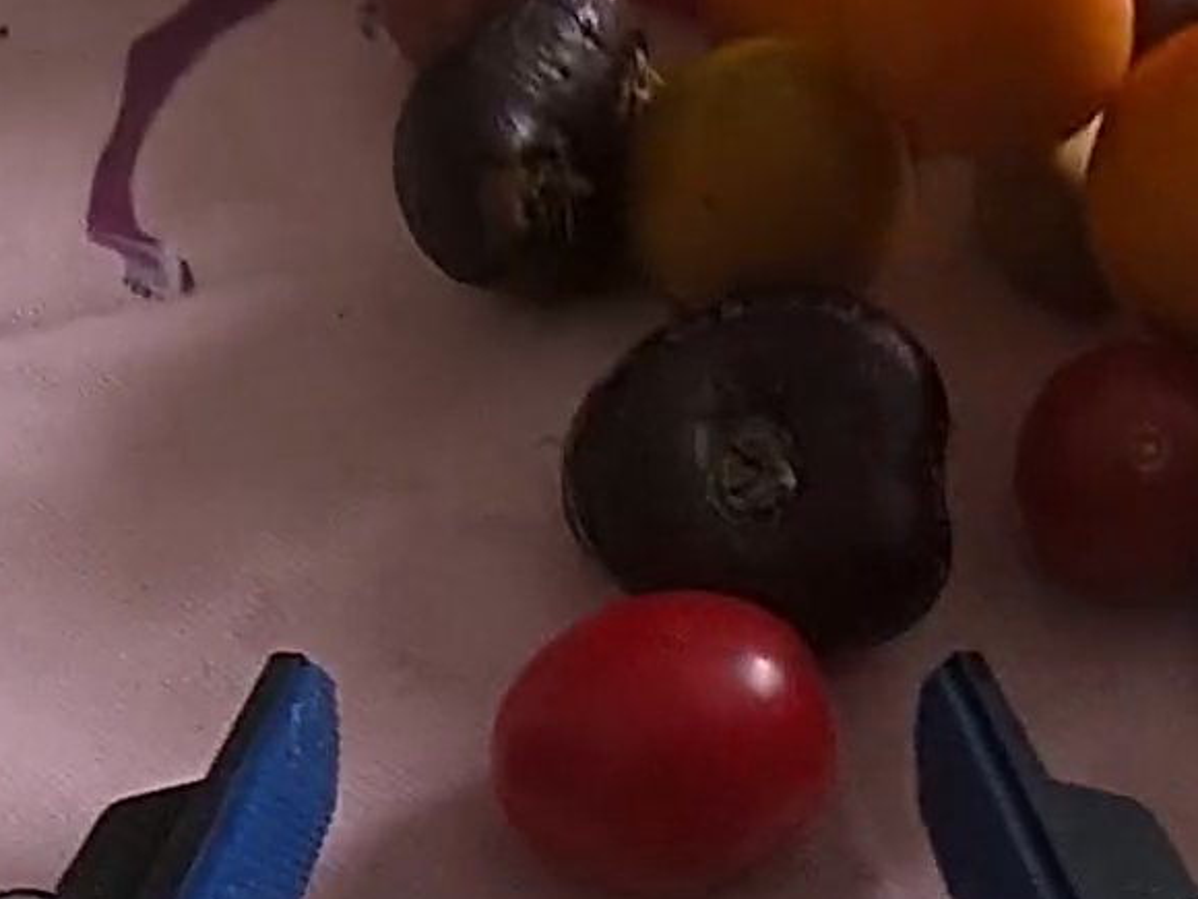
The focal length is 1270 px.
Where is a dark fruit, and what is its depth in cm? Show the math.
Location: (771, 449)
Edges: (590, 395), (946, 510)
Size in pixels = sqrt((946 - 590)^2 + (510 - 395)^2) = 374 px
True size: about 4.1 cm
Distance = focal length * true size / size in pixels = 1270 * 4.1 / 374 = 13.9 cm
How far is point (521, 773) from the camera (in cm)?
11.8
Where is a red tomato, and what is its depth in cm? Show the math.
Location: (668, 738)
Edges: (517, 828), (815, 662)
Size in pixels = sqrt((815 - 517)^2 + (828 - 662)^2) = 341 px
True size: about 3.3 cm
Distance = focal length * true size / size in pixels = 1270 * 3.3 / 341 = 12.3 cm
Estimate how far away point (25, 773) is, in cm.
13.2
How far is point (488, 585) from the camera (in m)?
0.15
